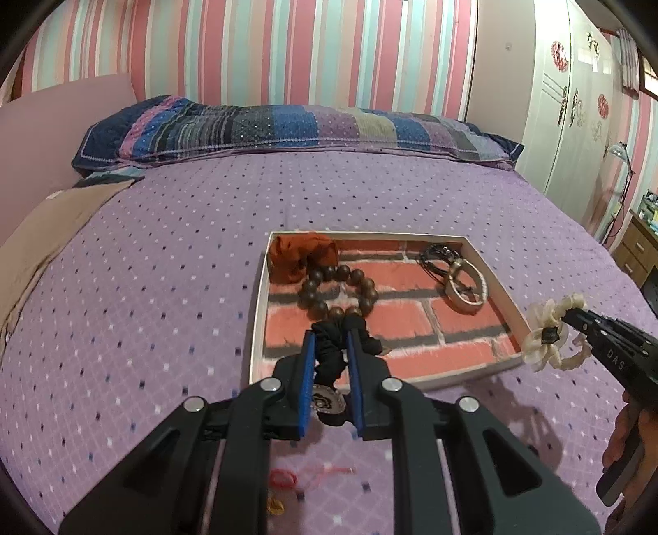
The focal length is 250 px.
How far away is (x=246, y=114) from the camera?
88.5 cm

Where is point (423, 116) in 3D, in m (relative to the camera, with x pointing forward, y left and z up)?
(1.226, -0.557, 0.908)

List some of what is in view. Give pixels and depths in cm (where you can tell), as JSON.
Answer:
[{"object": "purple dotted bedspread", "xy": [156, 288], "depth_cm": 30.9}, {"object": "white bangle", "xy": [465, 289]}, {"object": "brown bead bracelet", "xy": [339, 294]}, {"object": "striped pillow", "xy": [288, 128], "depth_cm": 84.5}, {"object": "white tray", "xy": [257, 313], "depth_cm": 25.4}, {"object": "white wardrobe", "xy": [575, 107]}]

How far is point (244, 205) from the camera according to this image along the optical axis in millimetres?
513

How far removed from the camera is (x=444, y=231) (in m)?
0.481

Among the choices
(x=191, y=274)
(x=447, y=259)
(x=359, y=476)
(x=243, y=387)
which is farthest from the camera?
(x=447, y=259)

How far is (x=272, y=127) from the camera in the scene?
0.838m

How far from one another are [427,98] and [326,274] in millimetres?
1687

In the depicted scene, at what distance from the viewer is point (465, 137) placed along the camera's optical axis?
1065 mm

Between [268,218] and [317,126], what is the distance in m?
0.598

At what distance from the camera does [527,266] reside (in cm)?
41.7

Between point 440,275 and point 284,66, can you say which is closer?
point 440,275

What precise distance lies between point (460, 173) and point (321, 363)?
100.3 centimetres

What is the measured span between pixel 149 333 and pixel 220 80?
5.101 ft

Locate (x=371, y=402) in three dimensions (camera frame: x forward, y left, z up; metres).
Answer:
(0.069, -0.013, -0.041)

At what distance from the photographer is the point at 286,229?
0.445m

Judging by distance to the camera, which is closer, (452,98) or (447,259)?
(447,259)

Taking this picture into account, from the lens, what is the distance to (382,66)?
1.192 m
